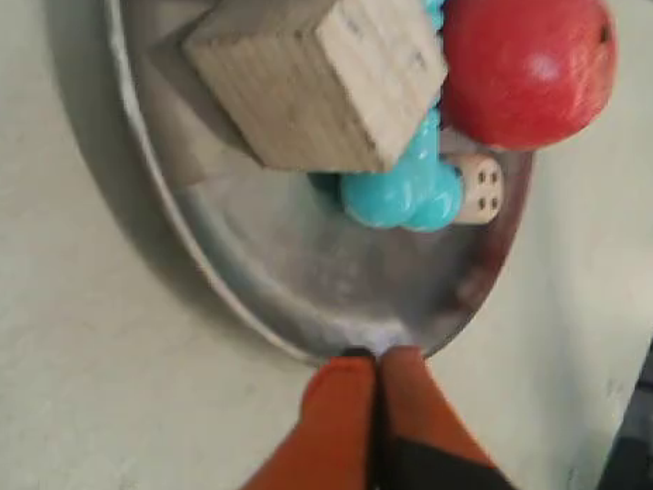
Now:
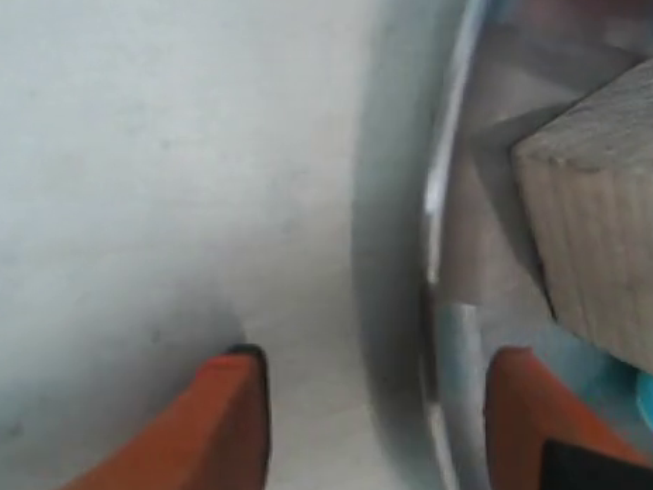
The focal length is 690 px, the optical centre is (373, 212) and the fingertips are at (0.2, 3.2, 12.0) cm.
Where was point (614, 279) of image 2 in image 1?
[280, 114]
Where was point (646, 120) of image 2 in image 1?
out of view
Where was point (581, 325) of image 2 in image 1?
[278, 159]
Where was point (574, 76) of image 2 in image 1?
out of view
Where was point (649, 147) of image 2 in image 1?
[266, 15]
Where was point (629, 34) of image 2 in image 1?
out of view
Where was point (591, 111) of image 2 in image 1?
[228, 4]
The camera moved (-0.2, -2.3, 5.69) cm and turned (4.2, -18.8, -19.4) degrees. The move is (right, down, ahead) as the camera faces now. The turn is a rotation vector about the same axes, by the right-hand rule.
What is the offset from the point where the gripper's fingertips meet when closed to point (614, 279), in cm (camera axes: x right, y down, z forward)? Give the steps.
In image 1: (280, 114)
Lens distortion: small
Without the rotation = (280, 114) rotated by (-4.2, 18.8, 19.4) degrees = (534, 177)
Shift in y = 177 − 279 = -102 px
Pixels from centre = 177 − 212 = -35 px
Depth = (focal length × move down − pixels from centre × move ahead) / shift = (690 × (-2.3) − (-35) × 5.69) / (-102) = (-1587 − (-199.15)) / (-102) = -1387.85 / (-102) = 13.6 cm
Right of the camera = (x − centre x) × depth / focal length = (614 − 373) × 13.6 / 690 = 4.8 cm
Down from the camera = (y − centre y) × depth / focal length = (279 − 212) × 13.6 / 690 = 1.3 cm
From the fingertips = (right, down, depth) − fingertips = (4.8, 1.3, 13.6) − (0.2, 3.2, 12.0) = (4.6, -1.9, 1.6) cm
Between the fingers? no
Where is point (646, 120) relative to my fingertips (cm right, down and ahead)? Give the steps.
In image 1: out of view, so can't triangulate
Estimated depth ≈ 13.6 cm
Right of the camera = (x − centre x) × depth / focal length = (646 − 373) × 13.6 / 690 = 5.4 cm
Down from the camera = (y − centre y) × depth / focal length = (120 − 212) × 13.6 / 690 = -1.8 cm
From the fingertips = (right, down, depth) − fingertips = (5.4, -1.8, 13.6) − (0.2, 3.2, 12.0) = (5.2, -5.0, 1.6) cm
Between the fingers? no
